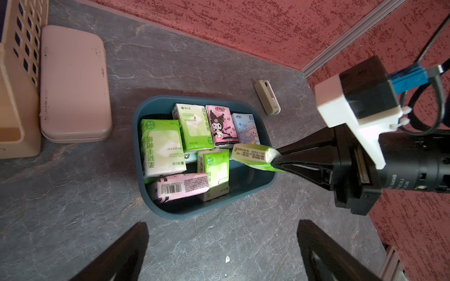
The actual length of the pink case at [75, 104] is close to 0.163 m.
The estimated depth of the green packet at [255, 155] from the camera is 0.219 m.
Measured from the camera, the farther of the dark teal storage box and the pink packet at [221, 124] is the dark teal storage box.
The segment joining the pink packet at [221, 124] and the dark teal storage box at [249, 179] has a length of 0.128 m.
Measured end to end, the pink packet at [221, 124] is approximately 0.075 m.
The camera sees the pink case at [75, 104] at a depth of 0.205 m.
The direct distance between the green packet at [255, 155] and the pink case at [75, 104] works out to 0.244 m.
